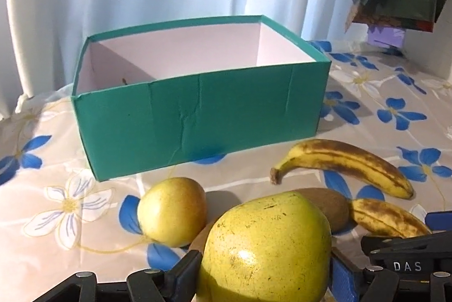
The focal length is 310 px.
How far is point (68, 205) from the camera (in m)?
0.29
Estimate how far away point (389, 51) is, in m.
0.71
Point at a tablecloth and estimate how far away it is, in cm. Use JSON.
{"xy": [32, 197], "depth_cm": 28.8}
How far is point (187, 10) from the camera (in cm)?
54.9
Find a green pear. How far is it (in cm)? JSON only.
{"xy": [264, 261], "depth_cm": 11.3}
